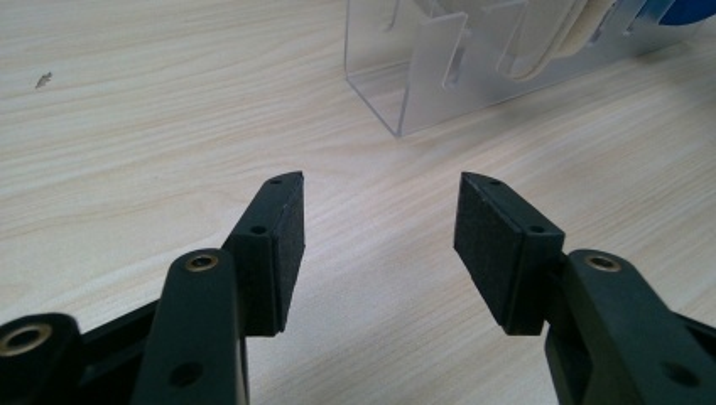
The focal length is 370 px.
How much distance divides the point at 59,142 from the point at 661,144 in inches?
13.71

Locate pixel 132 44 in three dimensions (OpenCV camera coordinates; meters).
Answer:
(-0.155, -0.109, 0.250)

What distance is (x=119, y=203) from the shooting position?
0.561 feet

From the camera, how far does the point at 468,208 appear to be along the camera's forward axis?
0.105 metres

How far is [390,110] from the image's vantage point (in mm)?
224

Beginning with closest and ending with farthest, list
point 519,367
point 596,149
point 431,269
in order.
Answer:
point 519,367 < point 431,269 < point 596,149

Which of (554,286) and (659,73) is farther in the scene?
(659,73)

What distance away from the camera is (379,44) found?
23.6 cm

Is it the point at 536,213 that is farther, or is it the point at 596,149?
the point at 596,149

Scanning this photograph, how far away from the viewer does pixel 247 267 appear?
79mm

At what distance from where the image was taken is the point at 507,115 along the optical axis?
0.232m

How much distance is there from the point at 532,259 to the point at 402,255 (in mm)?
91

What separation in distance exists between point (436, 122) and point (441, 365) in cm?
13.7

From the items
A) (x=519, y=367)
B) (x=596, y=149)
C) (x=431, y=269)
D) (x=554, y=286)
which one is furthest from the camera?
(x=596, y=149)

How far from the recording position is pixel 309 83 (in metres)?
0.238

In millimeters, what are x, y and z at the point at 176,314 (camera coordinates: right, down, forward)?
(-30, 18, 60)

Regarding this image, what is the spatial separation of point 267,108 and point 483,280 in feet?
0.558

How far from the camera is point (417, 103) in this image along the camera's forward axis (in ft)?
0.644

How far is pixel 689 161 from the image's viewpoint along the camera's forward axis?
219mm

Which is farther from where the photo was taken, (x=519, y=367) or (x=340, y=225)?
(x=340, y=225)

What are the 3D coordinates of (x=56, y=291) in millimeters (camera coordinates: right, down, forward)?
(-120, 35, 144)

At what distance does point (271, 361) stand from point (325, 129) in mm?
128

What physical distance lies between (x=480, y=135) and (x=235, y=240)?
17.9cm
